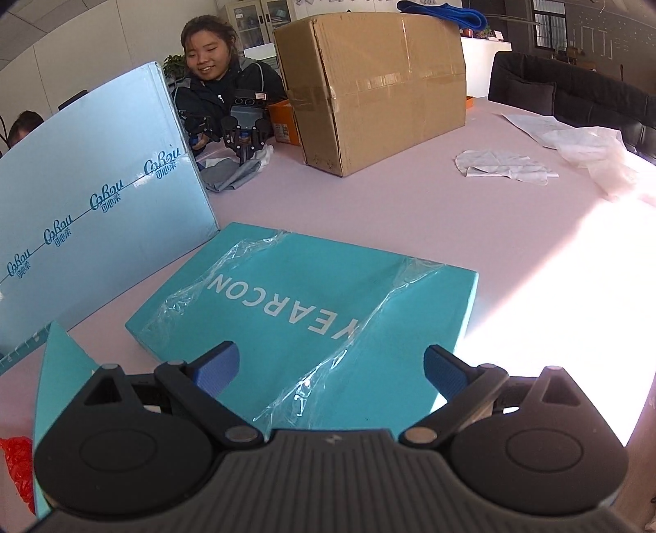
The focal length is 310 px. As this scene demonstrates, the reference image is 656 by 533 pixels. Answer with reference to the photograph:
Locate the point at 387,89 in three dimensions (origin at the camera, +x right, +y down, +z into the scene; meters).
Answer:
(0.092, -0.299, 0.431)

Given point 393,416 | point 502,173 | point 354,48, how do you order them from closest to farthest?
point 393,416, point 354,48, point 502,173

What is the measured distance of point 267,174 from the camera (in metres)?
0.553

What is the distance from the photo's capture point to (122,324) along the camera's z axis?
0.310 metres

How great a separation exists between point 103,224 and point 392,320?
0.351 m

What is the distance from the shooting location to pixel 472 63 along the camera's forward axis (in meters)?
2.628

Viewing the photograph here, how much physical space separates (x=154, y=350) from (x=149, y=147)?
0.234m

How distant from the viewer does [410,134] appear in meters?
0.513

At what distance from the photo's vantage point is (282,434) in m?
0.056

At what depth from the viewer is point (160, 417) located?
0.181ft

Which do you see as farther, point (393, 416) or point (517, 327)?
point (517, 327)

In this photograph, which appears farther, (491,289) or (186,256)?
(186,256)

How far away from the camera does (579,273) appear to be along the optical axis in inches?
9.50

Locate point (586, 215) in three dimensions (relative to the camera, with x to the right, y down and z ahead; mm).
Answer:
(350, -77, 305)

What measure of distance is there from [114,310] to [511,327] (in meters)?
0.458

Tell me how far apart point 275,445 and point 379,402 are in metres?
0.134

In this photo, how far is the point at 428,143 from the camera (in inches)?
21.39

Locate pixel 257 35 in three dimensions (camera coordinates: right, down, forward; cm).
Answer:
(-79.3, -255.0, 248.4)

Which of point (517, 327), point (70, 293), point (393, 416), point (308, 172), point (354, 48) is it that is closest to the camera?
point (393, 416)

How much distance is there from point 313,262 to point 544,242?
0.855 feet

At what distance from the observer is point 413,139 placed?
0.527 metres

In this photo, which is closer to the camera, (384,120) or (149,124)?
(149,124)

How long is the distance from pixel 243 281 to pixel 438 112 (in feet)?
1.675
